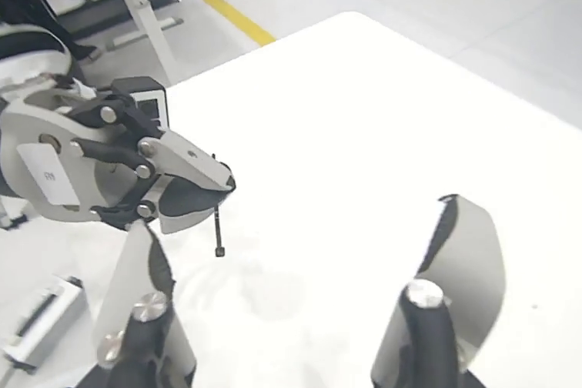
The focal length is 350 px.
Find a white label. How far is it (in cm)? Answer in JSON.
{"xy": [43, 163], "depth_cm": 18.7}
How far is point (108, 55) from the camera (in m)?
1.966
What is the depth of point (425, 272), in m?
0.088
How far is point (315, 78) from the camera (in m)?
0.533
